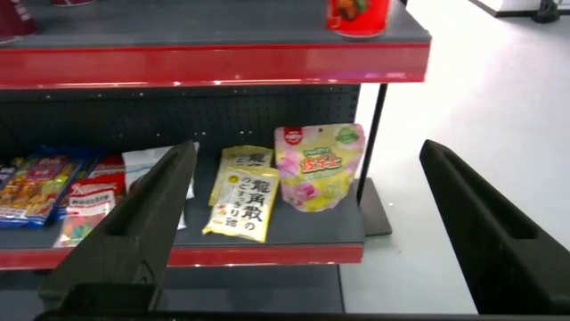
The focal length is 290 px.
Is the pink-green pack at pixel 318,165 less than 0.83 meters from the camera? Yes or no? yes
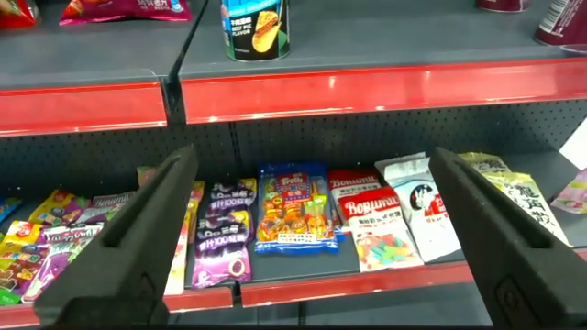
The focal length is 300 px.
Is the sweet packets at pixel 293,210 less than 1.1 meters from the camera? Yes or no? yes
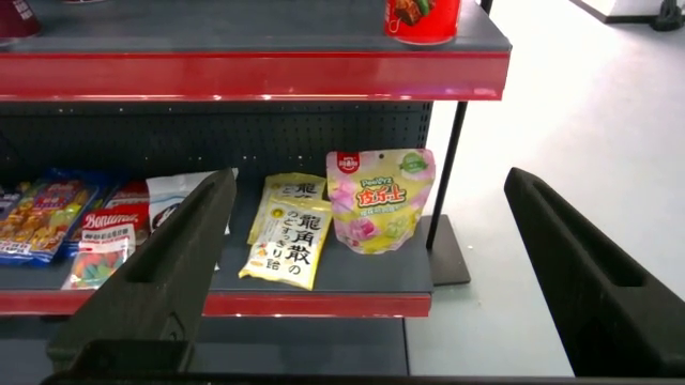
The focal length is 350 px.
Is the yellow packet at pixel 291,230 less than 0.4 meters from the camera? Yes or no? no
